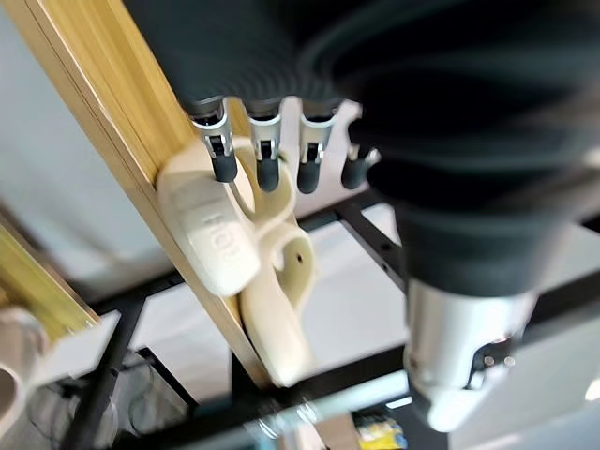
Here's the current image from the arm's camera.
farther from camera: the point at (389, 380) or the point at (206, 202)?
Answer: The point at (389, 380) is more distant.
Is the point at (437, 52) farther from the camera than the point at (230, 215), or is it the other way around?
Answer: The point at (230, 215) is more distant.
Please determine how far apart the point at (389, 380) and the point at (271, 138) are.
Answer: 7.2 in or so.
